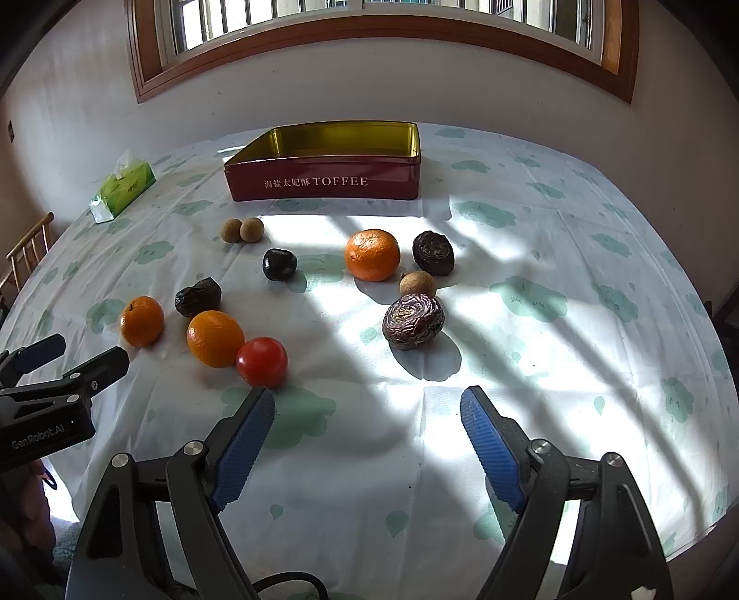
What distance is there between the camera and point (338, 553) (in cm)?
10.2

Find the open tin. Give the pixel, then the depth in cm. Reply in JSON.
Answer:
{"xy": [324, 183], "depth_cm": 28.7}

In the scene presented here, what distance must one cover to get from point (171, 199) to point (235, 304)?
313 millimetres

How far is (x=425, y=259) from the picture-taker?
8.21 inches

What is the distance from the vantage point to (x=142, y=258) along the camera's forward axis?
257 mm

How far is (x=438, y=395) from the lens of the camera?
157 millimetres

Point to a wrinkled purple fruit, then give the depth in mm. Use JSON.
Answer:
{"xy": [414, 321], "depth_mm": 161}

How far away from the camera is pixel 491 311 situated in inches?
7.65

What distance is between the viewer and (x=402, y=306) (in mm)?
174

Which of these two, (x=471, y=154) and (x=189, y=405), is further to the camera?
(x=471, y=154)

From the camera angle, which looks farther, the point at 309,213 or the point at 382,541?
the point at 309,213

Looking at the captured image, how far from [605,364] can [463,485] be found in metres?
0.15

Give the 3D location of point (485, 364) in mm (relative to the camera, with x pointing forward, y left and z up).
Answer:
(168, -74, -32)

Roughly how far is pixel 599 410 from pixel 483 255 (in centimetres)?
16.1

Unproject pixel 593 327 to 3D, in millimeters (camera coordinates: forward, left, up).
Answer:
(181, -186, -12)

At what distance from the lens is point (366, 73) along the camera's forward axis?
51.7cm

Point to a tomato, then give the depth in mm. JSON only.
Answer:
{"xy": [262, 361], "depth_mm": 148}

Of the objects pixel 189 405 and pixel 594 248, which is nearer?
pixel 189 405

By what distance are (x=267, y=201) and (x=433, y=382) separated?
0.28 m

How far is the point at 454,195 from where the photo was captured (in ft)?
0.99
